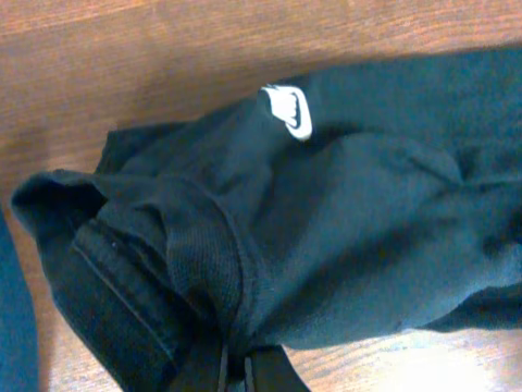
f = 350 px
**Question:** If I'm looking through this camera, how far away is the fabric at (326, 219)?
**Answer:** approx. 18.5 centimetres

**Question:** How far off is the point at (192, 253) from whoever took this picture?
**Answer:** approx. 10.7 centimetres

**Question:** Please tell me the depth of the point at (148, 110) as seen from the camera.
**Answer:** approx. 23.2 centimetres

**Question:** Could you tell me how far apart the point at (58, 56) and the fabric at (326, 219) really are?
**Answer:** approx. 20.4 centimetres

